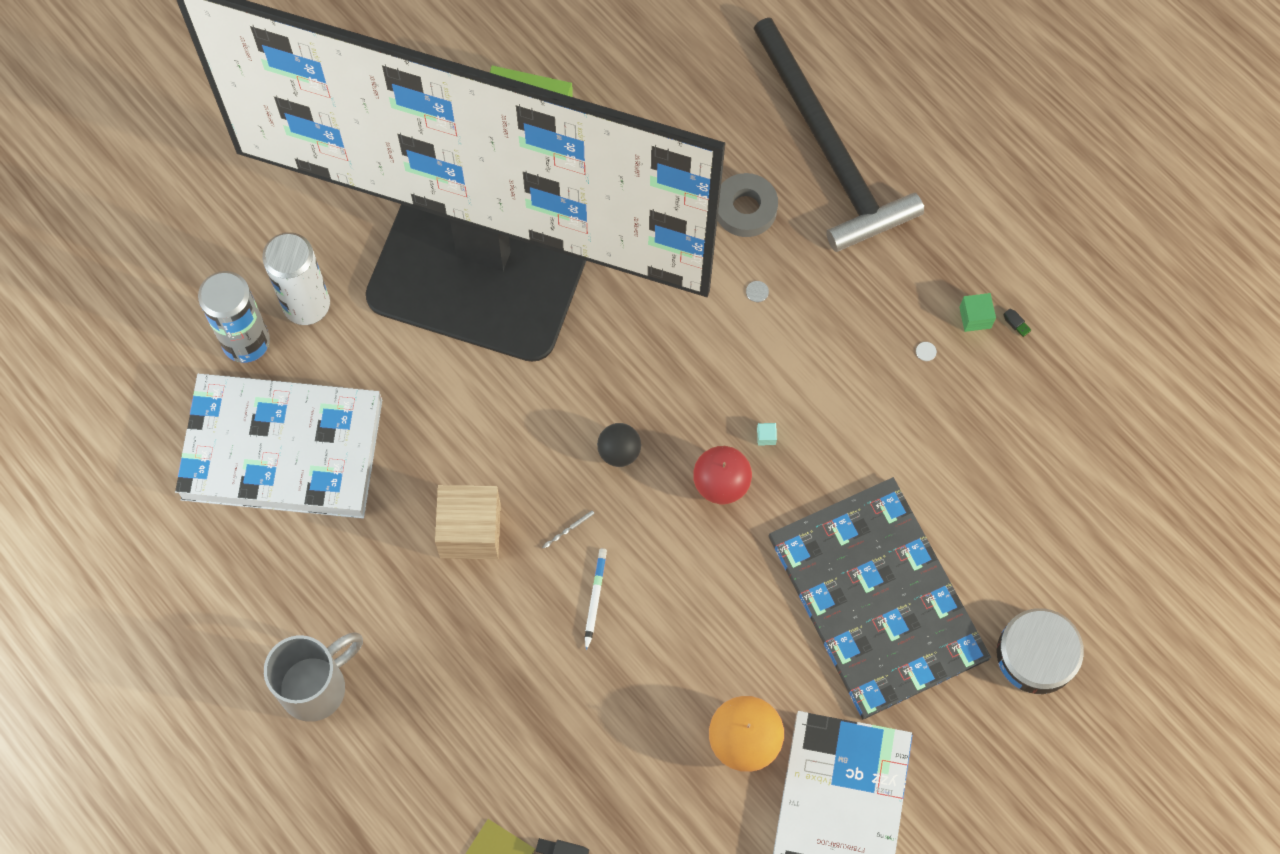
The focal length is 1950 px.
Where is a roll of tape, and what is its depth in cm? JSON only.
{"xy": [755, 191], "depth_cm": 219.8}
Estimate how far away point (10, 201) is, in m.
2.206
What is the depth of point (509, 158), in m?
1.880
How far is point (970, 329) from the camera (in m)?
2.157
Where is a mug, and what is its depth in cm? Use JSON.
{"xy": [309, 675], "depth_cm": 202.0}
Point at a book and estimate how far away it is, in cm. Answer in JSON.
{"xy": [279, 446], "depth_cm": 207.9}
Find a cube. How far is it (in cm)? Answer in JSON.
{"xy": [766, 434], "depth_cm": 209.9}
